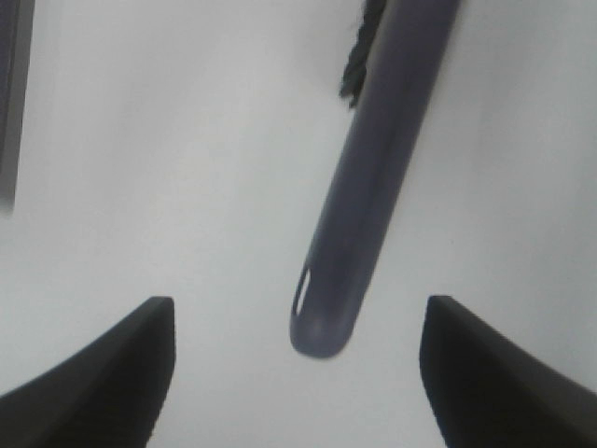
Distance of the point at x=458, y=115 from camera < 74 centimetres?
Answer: yes
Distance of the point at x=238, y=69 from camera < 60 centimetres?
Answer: yes
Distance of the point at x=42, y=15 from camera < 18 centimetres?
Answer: no
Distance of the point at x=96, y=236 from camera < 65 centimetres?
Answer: yes
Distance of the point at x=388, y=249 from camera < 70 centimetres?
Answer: yes
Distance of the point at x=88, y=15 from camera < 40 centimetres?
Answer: yes
